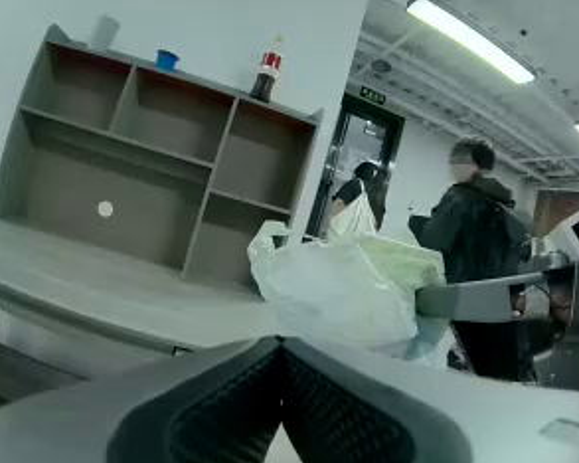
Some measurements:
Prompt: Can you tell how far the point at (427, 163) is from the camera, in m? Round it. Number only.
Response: 3.86

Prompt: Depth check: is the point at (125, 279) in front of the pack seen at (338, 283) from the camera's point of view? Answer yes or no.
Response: no

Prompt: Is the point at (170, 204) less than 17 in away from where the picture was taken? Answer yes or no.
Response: no

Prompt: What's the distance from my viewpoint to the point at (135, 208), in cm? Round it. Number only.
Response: 88

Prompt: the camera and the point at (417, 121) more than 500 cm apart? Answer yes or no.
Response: no

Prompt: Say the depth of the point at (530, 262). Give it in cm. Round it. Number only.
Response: 23

